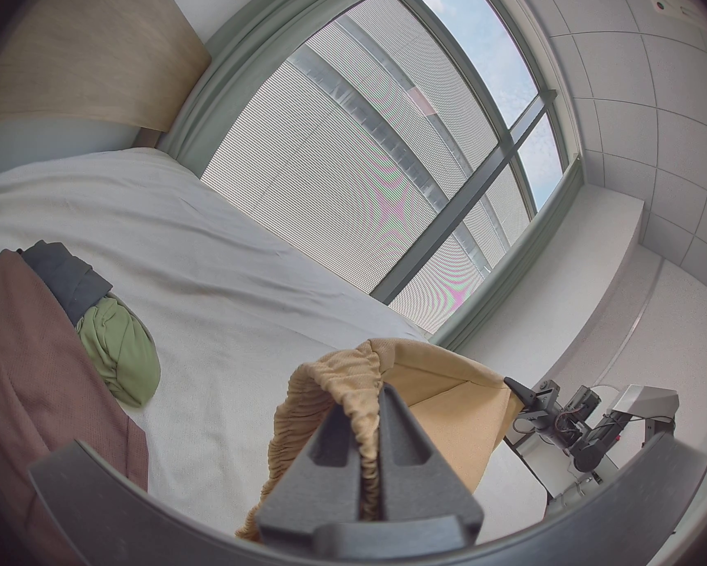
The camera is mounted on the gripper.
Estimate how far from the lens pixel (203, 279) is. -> Maybe 39.9 centimeters.
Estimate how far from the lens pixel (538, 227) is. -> Maybe 151.6 centimeters.
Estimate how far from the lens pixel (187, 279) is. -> Maybe 36.0 centimeters.
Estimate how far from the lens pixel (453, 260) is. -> Maybe 153.9 centimeters.
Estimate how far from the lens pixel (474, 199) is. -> Maybe 131.0 centimeters.
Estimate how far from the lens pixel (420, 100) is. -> Maybe 99.3 centimeters.
